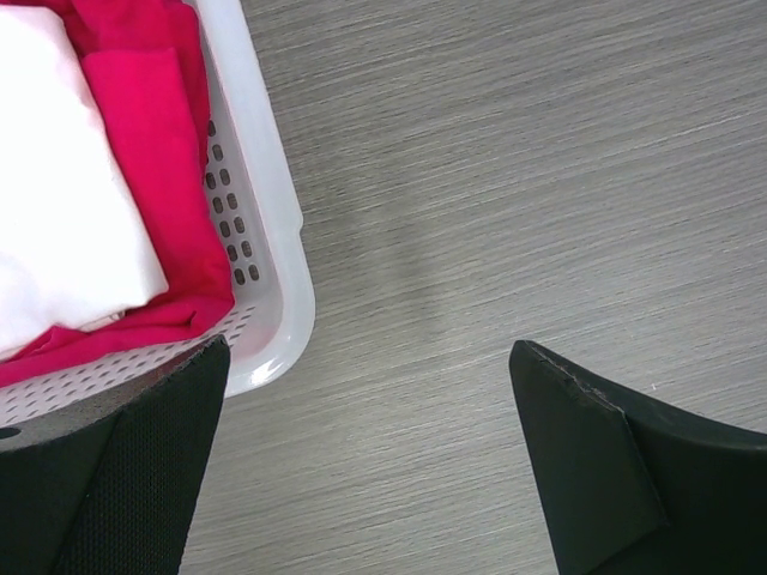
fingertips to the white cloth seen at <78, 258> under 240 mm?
Yes

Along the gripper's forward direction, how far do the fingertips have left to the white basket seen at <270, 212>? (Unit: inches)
2.8 in

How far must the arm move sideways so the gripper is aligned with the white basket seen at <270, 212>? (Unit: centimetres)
Left by 4.4 cm

